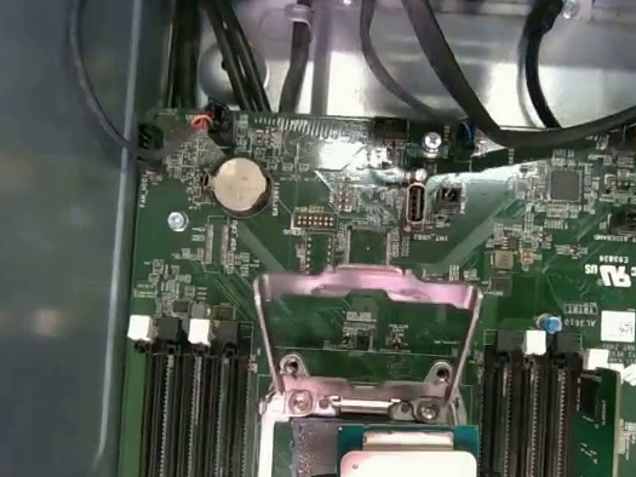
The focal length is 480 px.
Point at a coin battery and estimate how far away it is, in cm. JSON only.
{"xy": [239, 185], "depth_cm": 17.6}
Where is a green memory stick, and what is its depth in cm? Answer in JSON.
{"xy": [594, 459], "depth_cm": 15.8}
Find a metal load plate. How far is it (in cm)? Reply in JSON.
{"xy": [371, 319], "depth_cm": 18.1}
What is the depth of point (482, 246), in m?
0.182
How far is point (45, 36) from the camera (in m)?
0.133
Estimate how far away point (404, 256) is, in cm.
18.2
